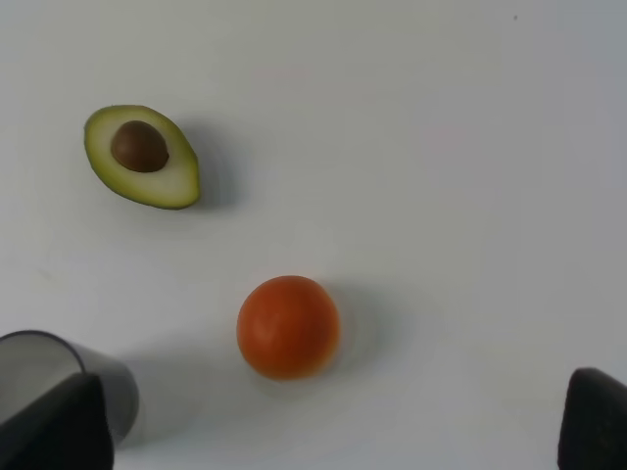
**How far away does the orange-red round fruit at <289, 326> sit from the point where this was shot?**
36.0cm

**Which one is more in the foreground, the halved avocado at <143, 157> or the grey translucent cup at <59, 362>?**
The grey translucent cup

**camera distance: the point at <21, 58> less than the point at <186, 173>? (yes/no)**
No

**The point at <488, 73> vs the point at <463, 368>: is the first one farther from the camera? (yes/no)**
Yes

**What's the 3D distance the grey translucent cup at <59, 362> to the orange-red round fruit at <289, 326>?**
13.1cm

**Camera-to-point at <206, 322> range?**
42.2cm

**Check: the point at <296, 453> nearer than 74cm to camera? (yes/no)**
Yes

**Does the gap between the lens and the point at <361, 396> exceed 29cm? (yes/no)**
Yes

